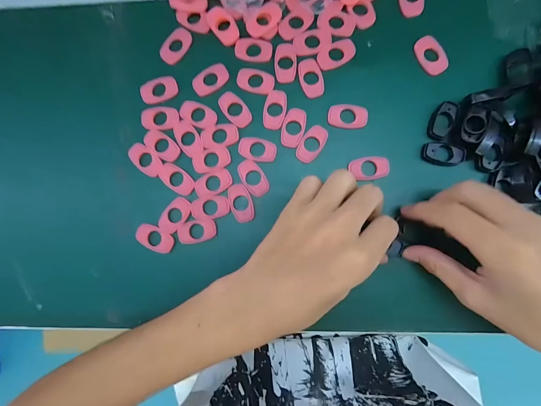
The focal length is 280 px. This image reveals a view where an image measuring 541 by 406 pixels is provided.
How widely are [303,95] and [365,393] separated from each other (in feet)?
0.971

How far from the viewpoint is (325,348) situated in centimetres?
32.8

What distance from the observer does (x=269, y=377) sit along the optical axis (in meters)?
0.323

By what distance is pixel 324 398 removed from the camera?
29.5cm

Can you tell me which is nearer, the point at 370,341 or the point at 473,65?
the point at 473,65

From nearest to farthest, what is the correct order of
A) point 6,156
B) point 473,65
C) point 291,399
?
1. point 473,65
2. point 291,399
3. point 6,156

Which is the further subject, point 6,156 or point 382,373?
point 6,156

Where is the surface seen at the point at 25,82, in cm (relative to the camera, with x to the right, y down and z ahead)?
(-40.7, -20.0, 46.2)

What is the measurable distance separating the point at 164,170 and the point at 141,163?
0.077ft

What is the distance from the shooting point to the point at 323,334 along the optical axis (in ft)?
1.176

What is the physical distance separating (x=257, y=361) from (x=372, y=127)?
0.977 ft

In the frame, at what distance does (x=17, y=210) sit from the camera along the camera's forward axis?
511 mm

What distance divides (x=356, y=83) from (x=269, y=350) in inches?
12.33

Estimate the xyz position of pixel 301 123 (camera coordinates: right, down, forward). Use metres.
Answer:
(0.026, -0.066, 0.234)

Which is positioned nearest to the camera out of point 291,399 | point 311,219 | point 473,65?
point 311,219

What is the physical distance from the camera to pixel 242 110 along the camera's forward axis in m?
0.238

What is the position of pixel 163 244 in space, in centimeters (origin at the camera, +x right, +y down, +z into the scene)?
(-9.1, 3.5, 23.7)

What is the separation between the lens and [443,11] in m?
0.234

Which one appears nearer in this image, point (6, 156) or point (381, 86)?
point (381, 86)

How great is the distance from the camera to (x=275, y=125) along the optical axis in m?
0.236

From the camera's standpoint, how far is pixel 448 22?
0.764ft

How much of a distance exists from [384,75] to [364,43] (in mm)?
32

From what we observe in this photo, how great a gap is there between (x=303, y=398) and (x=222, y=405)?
94mm
